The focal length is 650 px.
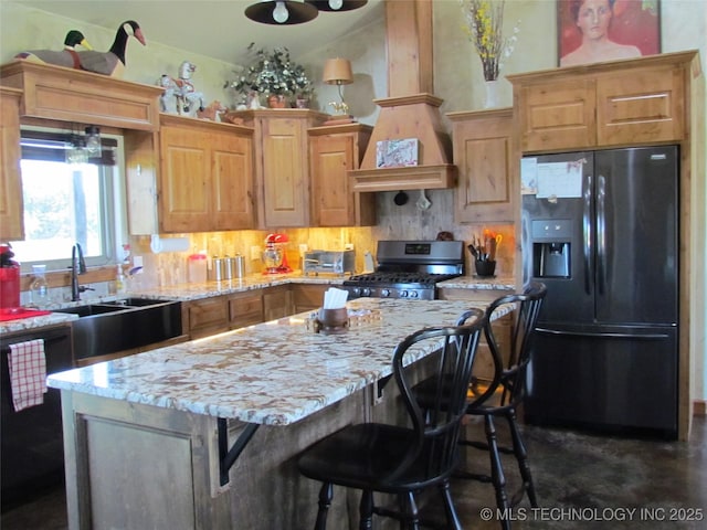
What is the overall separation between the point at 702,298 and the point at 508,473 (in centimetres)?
202

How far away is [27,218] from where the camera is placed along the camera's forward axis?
402cm

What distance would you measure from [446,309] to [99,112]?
2.44 meters

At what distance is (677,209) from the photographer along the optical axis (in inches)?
147

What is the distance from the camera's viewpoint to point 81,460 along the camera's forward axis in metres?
2.04

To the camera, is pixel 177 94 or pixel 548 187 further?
pixel 177 94

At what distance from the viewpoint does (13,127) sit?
3510 mm

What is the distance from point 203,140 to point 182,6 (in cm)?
94

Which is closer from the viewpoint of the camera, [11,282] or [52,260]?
[11,282]

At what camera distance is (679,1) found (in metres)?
4.38

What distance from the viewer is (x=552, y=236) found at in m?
4.01

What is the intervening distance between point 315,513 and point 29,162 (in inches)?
117

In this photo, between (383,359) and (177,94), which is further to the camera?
(177,94)

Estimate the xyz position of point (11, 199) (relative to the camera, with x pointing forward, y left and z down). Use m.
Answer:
(3.52, 1.86, -0.36)

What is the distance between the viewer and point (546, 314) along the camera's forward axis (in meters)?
4.05

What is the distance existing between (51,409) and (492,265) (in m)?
3.19

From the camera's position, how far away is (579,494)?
316 cm

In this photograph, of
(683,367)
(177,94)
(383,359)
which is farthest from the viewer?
(177,94)

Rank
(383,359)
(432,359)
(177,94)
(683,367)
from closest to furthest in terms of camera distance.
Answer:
(383,359) → (432,359) → (683,367) → (177,94)

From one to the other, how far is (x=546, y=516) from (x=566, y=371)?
1262mm

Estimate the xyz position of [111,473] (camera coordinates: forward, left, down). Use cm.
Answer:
(198, 74, 64)

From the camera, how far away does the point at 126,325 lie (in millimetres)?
3836

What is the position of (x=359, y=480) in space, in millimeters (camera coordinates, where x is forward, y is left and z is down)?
(1886, -18, 631)
